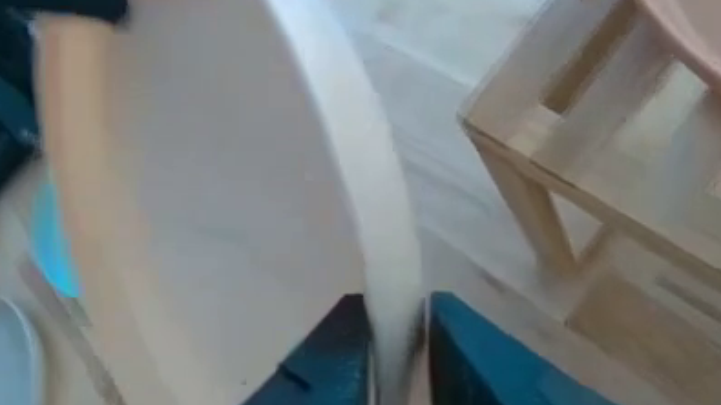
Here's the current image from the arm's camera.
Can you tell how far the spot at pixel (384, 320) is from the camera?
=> 9 centimeters
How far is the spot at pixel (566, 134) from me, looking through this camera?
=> 17 centimeters
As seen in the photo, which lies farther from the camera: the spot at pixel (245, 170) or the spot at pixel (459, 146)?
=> The spot at pixel (459, 146)
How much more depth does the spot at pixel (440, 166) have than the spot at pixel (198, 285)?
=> 19 centimeters
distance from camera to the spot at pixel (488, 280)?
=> 34 centimeters
